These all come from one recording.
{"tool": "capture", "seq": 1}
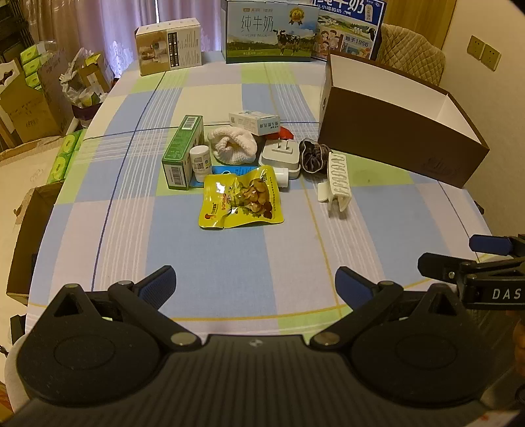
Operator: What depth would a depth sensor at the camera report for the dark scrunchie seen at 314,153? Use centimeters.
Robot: The camera is separated from the dark scrunchie seen at 314,153 by 35.4 cm.
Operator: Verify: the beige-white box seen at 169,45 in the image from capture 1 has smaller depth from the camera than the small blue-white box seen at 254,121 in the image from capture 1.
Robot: no
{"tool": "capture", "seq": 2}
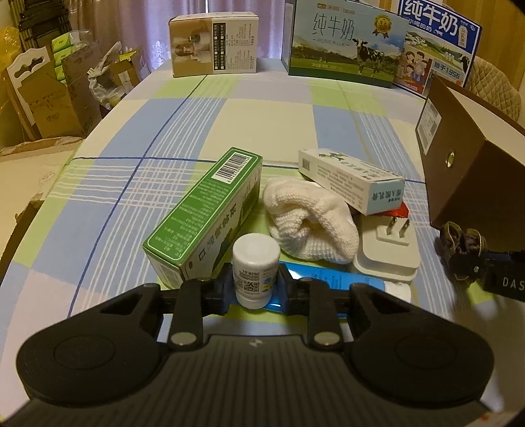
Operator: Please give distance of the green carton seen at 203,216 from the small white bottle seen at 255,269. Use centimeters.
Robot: The vector from the green carton seen at 203,216 to the small white bottle seen at 255,269 has a length of 5.0 cm.
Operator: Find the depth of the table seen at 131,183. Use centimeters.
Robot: From the lens, the table seen at 131,183 is about 24.8 cm away.
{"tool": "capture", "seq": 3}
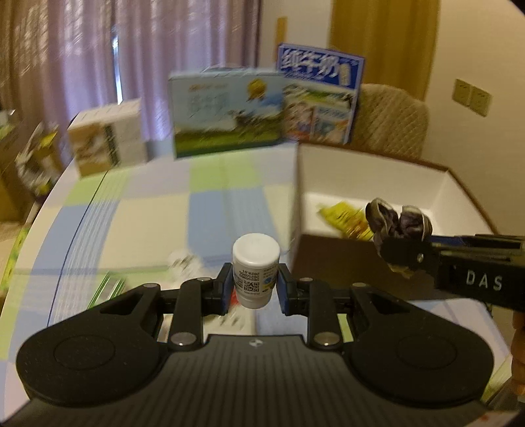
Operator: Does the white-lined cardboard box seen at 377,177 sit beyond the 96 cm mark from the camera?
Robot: no
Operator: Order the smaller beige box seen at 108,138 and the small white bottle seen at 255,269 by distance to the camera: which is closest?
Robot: Measured from the camera, the closer of the smaller beige box seen at 108,138 and the small white bottle seen at 255,269 is the small white bottle.
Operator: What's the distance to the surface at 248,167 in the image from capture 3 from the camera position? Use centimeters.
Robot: The range from the camera to the surface at 248,167 in the image from capture 3 is 55.3 cm.
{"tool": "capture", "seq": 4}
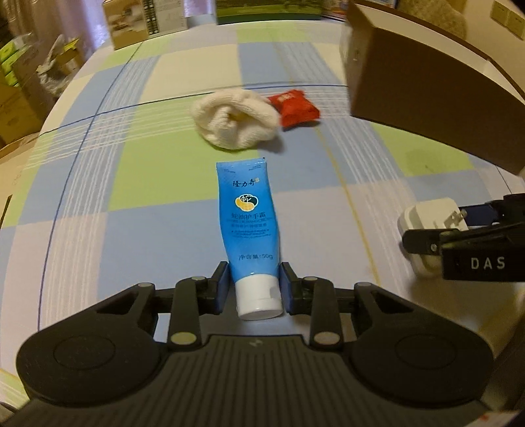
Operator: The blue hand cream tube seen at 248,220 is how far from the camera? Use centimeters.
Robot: The range from the camera to the blue hand cream tube seen at 248,220 is 16.5 cm.
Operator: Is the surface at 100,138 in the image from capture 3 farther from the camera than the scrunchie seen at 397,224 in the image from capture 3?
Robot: yes
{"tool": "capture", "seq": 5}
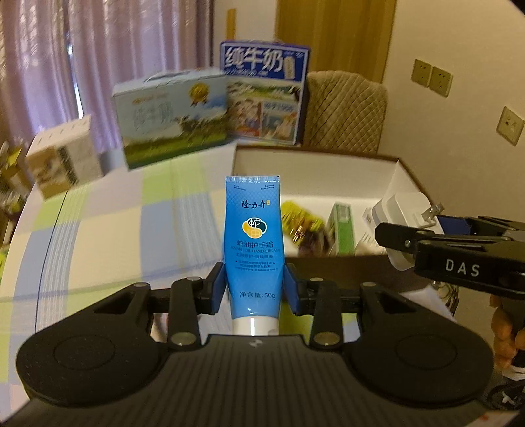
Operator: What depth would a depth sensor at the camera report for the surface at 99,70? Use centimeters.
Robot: In camera coordinates, the surface at 99,70 has a depth of 102.3 cm.
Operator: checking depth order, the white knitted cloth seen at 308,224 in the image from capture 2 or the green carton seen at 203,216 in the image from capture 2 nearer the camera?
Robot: Comparing the white knitted cloth seen at 308,224 in the image from capture 2 and the green carton seen at 203,216 in the image from capture 2, the smaller distance from the camera belongs to the green carton.
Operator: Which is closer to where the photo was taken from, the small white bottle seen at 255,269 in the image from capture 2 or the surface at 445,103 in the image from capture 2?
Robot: For the small white bottle seen at 255,269 in the image from capture 2 versus the surface at 445,103 in the image from capture 2, closer to the camera is the small white bottle seen at 255,269 in the image from capture 2.
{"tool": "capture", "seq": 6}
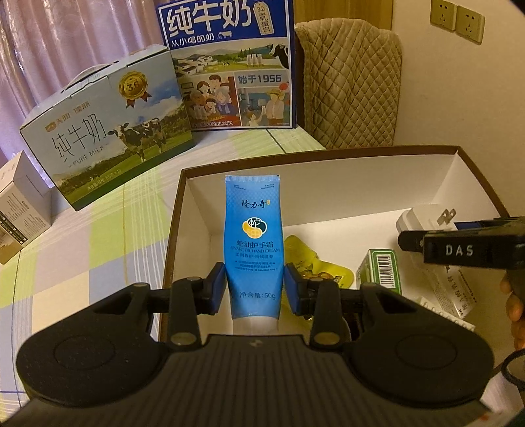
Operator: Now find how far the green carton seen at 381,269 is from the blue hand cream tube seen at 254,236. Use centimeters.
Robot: As the crow flies, the blue hand cream tube seen at 254,236 to the green carton seen at 381,269 is 13.6 cm.
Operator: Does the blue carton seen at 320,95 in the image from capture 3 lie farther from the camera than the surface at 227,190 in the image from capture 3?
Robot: yes
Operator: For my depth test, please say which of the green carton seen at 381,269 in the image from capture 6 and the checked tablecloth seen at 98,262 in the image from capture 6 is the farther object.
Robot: From the camera's viewpoint, the farther of the green carton seen at 381,269 in the image from capture 6 and the checked tablecloth seen at 98,262 in the image from capture 6 is the checked tablecloth.
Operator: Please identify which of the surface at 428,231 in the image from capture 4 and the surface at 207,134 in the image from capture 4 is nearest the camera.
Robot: Of the surface at 207,134 in the image from capture 4 and the surface at 428,231 in the image from capture 4, the one nearer the lens is the surface at 428,231 in the image from capture 4.
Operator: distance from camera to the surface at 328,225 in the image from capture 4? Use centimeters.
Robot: The range from the camera to the surface at 328,225 in the image from capture 4 is 19.2 cm.
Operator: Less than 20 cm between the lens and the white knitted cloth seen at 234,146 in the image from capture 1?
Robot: no
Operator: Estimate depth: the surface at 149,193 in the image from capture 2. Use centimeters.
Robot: The surface at 149,193 in the image from capture 2 is at a depth of 24.0 cm.
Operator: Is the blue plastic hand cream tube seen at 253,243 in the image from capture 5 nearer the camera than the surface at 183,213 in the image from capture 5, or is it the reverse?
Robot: Comparing the blue plastic hand cream tube seen at 253,243 in the image from capture 5 with the surface at 183,213 in the image from capture 5, the nearer to the camera is the blue plastic hand cream tube seen at 253,243 in the image from capture 5.
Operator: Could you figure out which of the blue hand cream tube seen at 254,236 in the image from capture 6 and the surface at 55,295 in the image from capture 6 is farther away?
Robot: Of the two, the blue hand cream tube seen at 254,236 in the image from capture 6 and the surface at 55,295 in the image from capture 6, the farther is the surface at 55,295 in the image from capture 6.
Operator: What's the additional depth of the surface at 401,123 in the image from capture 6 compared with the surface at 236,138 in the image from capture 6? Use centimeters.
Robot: The camera's distance to the surface at 401,123 in the image from capture 6 is greater than its distance to the surface at 236,138 in the image from capture 6 by 25.3 cm.
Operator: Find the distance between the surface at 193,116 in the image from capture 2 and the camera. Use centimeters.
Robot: The camera sees the surface at 193,116 in the image from capture 2 at a depth of 34.3 cm.
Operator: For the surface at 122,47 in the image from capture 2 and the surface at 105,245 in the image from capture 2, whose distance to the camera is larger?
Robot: Looking at the surface at 122,47 in the image from capture 2 and the surface at 105,245 in the image from capture 2, the one further back is the surface at 122,47 in the image from capture 2.
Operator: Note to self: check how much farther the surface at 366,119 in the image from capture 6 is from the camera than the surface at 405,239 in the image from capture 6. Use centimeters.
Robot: Measured from the camera, the surface at 366,119 in the image from capture 6 sits behind the surface at 405,239 in the image from capture 6 by 46.1 cm.
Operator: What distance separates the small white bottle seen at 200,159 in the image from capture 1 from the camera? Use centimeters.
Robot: The range from the camera to the small white bottle seen at 200,159 in the image from capture 1 is 31.6 cm.
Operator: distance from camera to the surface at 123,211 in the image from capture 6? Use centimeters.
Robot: In camera coordinates, the surface at 123,211 in the image from capture 6 has a depth of 36.5 cm.
